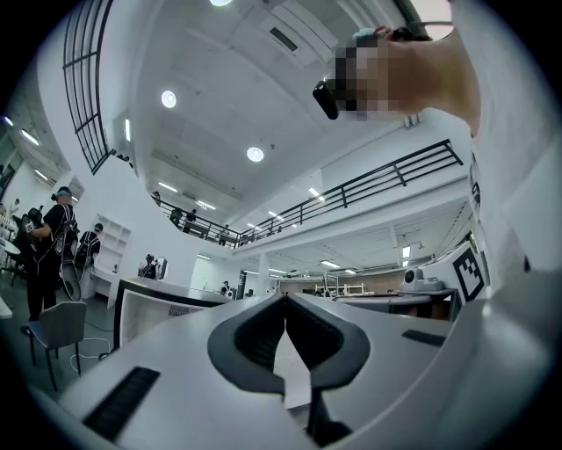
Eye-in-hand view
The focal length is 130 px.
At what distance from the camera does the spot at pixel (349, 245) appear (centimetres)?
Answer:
333.3 cm
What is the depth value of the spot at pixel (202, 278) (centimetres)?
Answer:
485.1 cm
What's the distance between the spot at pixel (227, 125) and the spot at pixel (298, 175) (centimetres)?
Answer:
282.3 cm
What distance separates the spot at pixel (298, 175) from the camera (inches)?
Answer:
166.3 in
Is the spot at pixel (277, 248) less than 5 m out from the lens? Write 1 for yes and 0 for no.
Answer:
1
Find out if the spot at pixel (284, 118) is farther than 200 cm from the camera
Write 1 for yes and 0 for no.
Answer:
1
